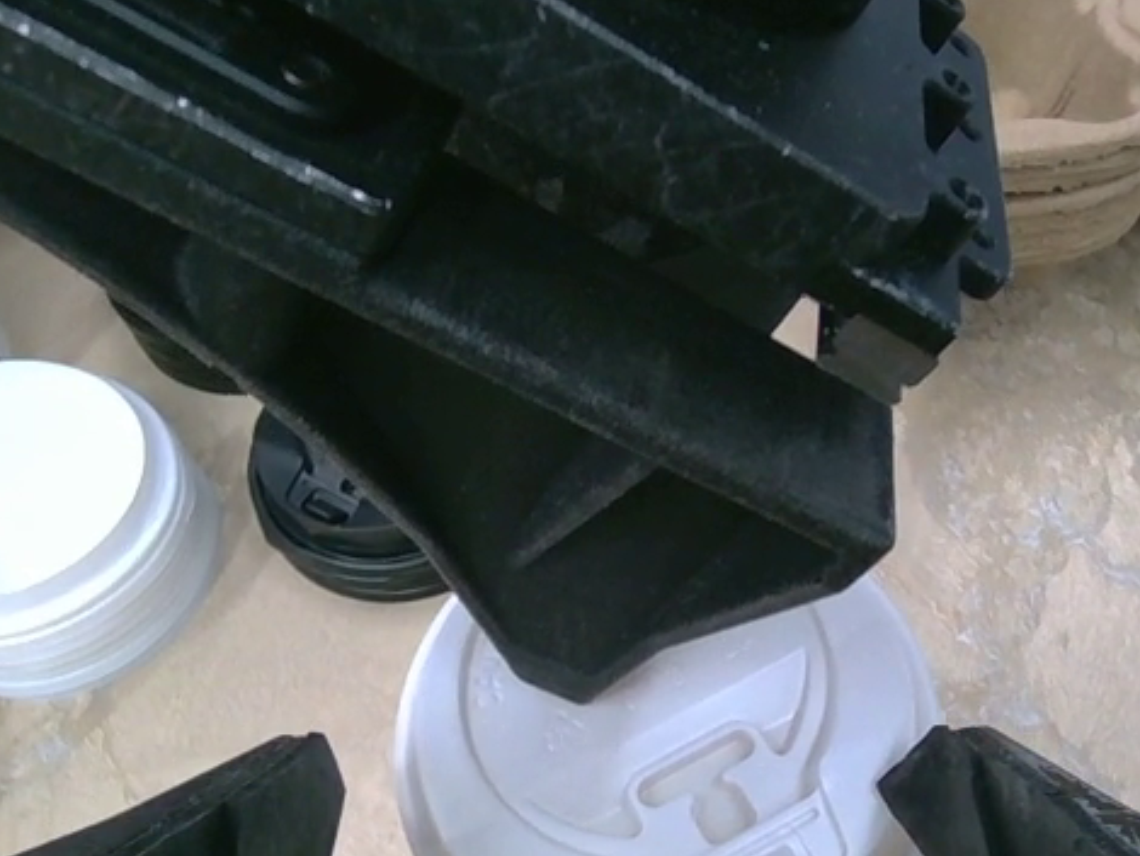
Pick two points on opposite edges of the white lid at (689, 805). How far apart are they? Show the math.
Physical size ≈ 7.3 cm
Opposite edges: (402, 821), (879, 796)
Size in pixels = √((879 − 402)² + (821 − 796)²) = 478 px
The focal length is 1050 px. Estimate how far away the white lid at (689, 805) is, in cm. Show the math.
Depth = focal length × physical size / size in pixels = 1050 × 7.3 / 478 = 16.0 cm
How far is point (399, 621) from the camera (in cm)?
30.2
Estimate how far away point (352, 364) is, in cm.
10.9
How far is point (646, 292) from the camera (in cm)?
9.4
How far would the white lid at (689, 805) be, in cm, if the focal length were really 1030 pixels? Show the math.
Depth = focal length × physical size / size in pixels = 1030 × 7.3 / 478 = 15.7 cm
